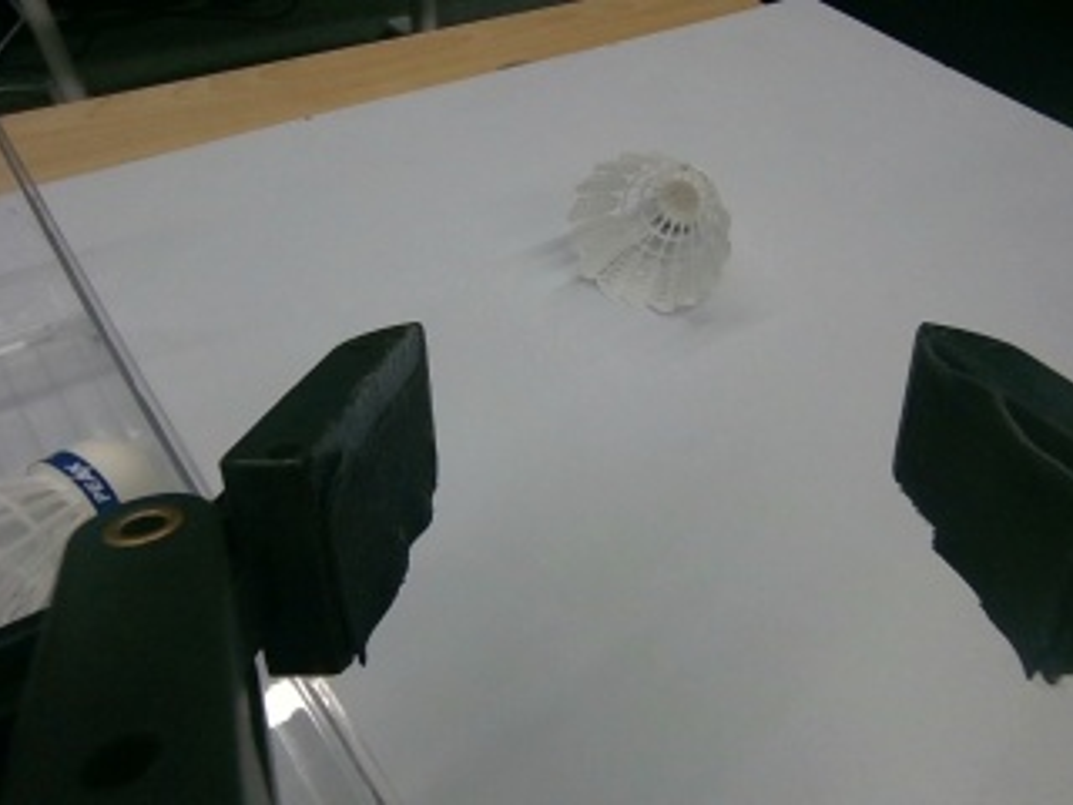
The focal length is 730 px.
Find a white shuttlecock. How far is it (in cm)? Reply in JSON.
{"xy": [648, 219], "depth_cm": 28.5}
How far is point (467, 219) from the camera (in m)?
0.324
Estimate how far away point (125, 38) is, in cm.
142.5
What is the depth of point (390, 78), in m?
0.434
